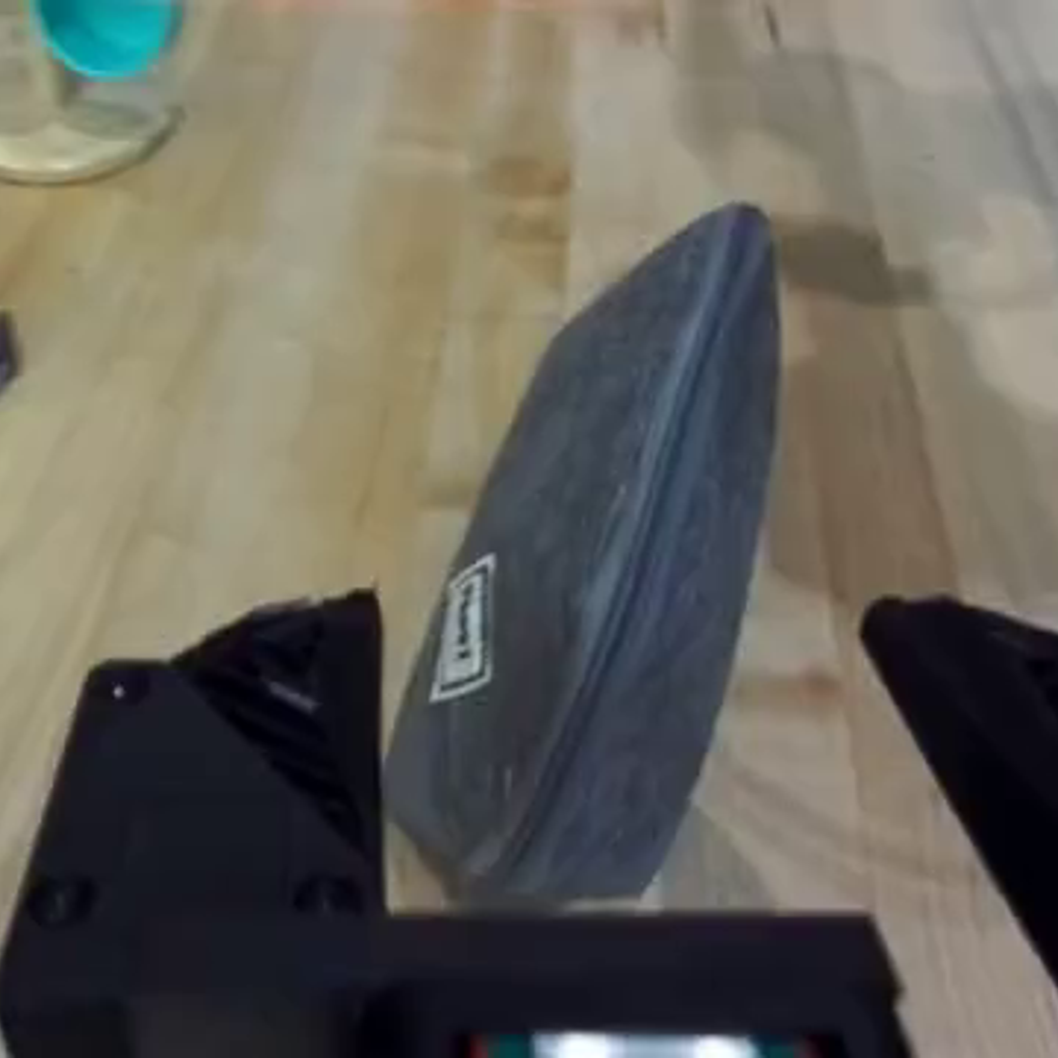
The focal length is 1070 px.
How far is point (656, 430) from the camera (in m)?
0.256
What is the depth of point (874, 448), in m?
0.392
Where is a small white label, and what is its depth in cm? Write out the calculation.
Pixel: (462, 665)
Endpoints: (459, 695), (479, 559)
Size in pixels = √((479 - 459)² + (695 - 559)²) = 137 px
Physical size ≈ 3.7 cm
Distance from the camera = focal length × physical size / size in pixels = 1070 × 3.7 / 137 = 28.9 cm
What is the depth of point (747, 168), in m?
0.492
